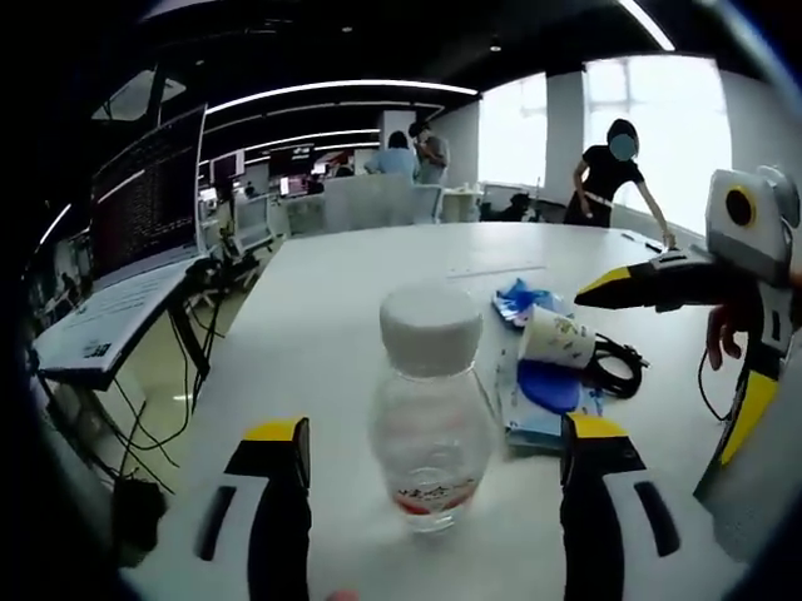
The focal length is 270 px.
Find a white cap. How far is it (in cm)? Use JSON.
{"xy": [430, 322], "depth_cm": 7.0}
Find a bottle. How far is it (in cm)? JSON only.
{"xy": [430, 420], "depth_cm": 8.2}
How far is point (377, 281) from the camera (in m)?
0.551
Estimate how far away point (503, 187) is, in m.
2.794
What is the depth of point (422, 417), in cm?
8.2
